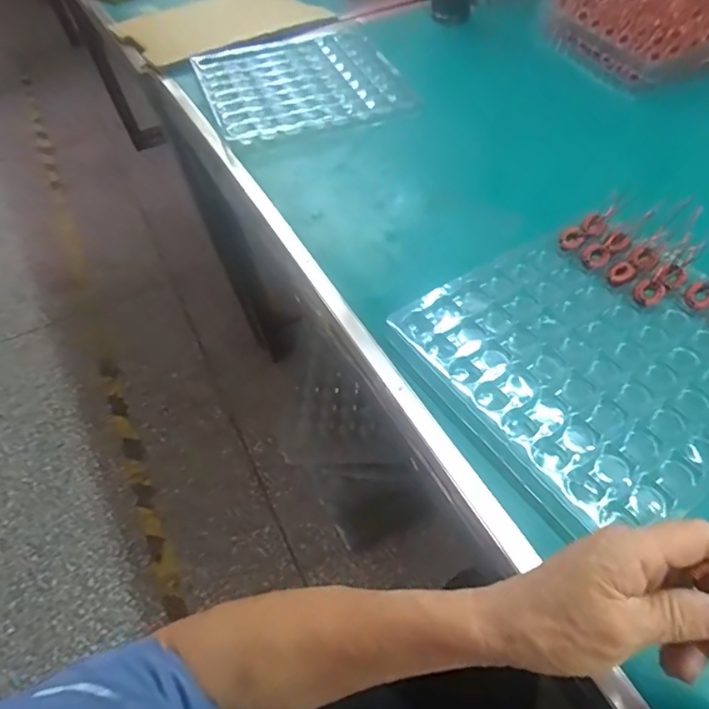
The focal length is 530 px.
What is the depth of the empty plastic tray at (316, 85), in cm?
82.6
